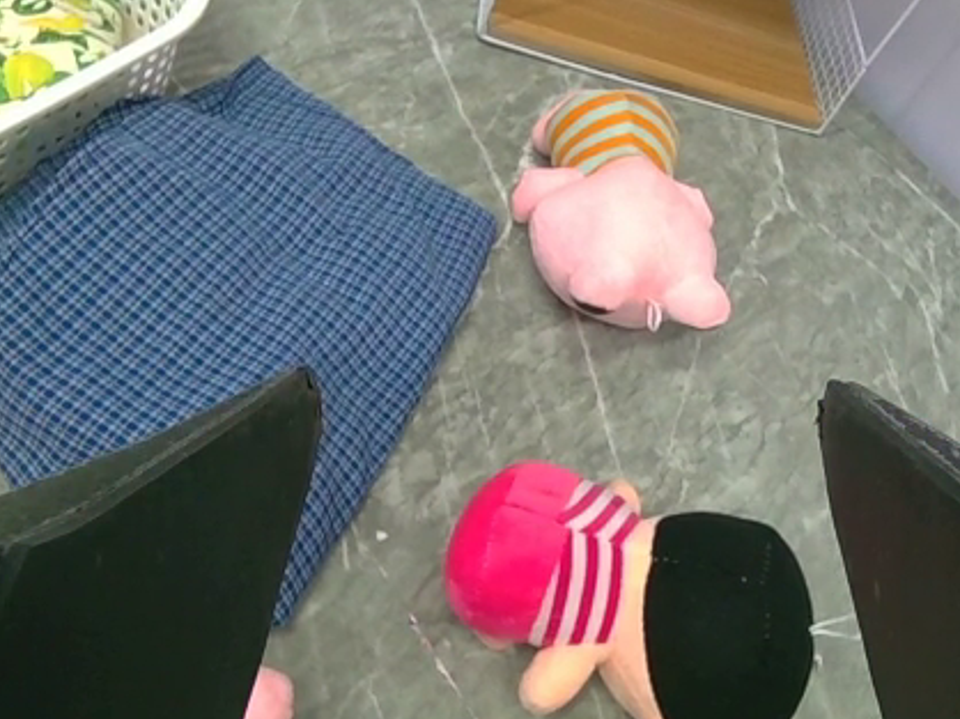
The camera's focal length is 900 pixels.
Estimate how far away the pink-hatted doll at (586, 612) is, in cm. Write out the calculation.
Physical span ≈ 17.1 cm
Opposite edges: (444, 570), (807, 678)
Span in the image = √((807 - 444)² + (678 - 570)²) = 379 px
Distance = focal length · physical span / span in the image = 900 · 17.1 / 379 = 40.6 cm
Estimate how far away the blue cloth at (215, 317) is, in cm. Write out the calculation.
Physical span ≈ 22.6 cm
Opposite edges: (7, 196), (403, 427)
Span in the image = √((403 - 7)² + (427 - 196)²) = 458 px
Distance = focal length · physical span / span in the image = 900 · 22.6 / 458 = 44.4 cm
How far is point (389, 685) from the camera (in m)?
0.41
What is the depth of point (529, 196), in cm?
56.4
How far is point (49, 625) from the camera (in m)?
0.08
